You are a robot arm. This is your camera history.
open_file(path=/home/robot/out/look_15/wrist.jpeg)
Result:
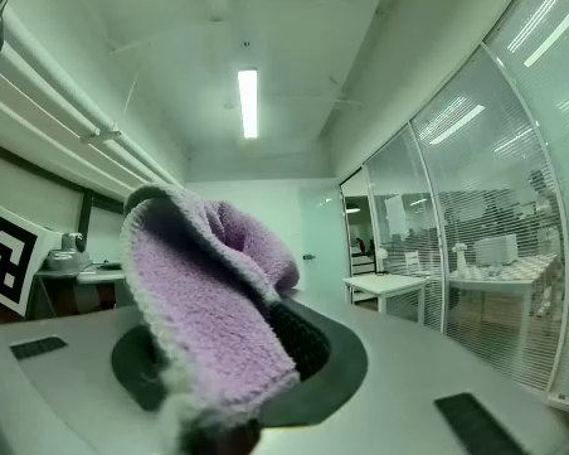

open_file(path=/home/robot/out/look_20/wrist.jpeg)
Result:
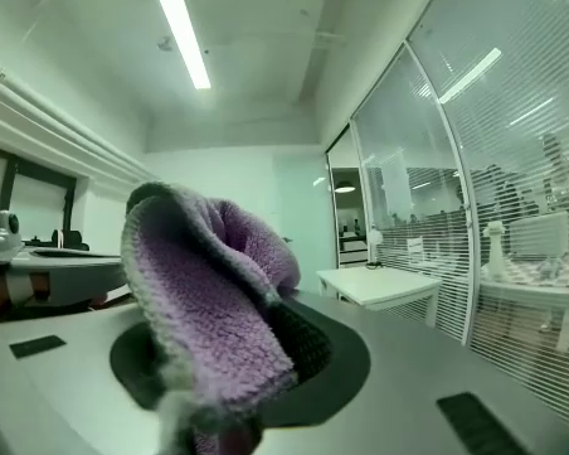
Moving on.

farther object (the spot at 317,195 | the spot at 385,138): The spot at 317,195
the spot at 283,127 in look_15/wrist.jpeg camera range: 310 cm
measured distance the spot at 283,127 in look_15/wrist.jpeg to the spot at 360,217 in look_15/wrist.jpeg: 215 cm
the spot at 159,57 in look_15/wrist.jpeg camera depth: 127 cm
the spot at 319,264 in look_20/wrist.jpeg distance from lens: 270 cm
